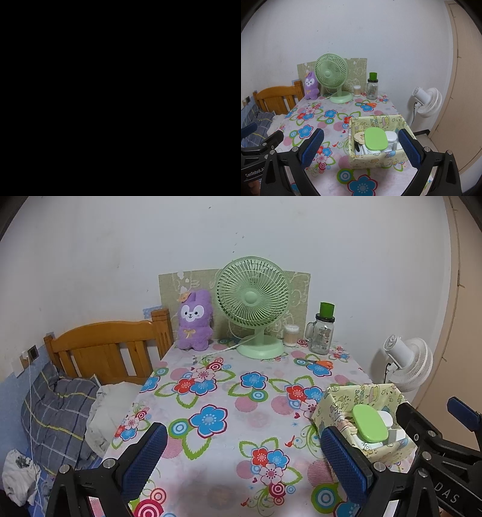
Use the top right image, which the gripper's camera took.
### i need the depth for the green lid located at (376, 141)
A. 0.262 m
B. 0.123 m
A

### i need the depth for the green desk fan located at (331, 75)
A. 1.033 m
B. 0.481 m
B

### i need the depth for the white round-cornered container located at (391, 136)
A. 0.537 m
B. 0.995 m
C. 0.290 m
C

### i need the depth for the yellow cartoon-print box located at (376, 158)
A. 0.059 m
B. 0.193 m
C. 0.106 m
B

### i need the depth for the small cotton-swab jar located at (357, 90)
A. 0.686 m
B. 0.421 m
A

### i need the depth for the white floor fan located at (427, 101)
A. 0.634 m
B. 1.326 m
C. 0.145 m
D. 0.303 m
A

